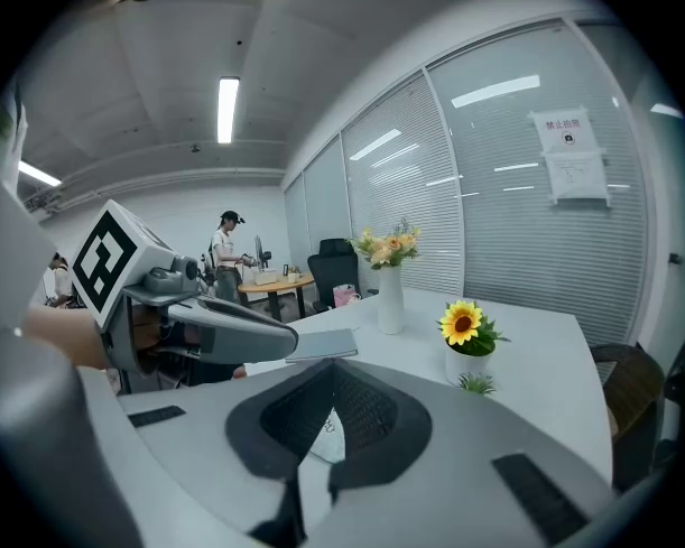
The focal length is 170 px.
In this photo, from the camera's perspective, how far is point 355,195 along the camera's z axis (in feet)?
5.249

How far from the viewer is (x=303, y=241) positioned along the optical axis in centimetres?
272.5

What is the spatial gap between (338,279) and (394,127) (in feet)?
4.656

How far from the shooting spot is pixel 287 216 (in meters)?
3.104

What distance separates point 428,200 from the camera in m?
1.045

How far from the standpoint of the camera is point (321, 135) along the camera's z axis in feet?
5.896

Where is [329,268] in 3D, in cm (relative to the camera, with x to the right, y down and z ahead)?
(-12.5, -5.2, 155.9)

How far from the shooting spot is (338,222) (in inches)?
74.90

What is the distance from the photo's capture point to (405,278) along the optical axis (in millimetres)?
1325

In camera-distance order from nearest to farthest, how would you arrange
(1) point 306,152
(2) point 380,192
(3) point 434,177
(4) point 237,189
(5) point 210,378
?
(5) point 210,378 < (3) point 434,177 < (2) point 380,192 < (1) point 306,152 < (4) point 237,189

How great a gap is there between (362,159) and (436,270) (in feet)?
3.954

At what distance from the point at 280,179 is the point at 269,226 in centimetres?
104.5

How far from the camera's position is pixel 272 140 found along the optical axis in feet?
7.465

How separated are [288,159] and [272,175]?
43.5cm

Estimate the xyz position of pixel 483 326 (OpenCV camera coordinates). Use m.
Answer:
(0.273, 0.101, 0.264)

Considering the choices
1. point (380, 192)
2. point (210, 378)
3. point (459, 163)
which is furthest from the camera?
point (380, 192)

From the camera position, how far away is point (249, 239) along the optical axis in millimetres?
2852

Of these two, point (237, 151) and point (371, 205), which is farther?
point (237, 151)

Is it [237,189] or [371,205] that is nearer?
[371,205]

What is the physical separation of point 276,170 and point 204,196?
1410mm

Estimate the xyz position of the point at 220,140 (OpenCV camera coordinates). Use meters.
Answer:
(-1.632, -1.807, 1.600)

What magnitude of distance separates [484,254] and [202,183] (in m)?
4.021

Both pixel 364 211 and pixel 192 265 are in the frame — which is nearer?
pixel 192 265
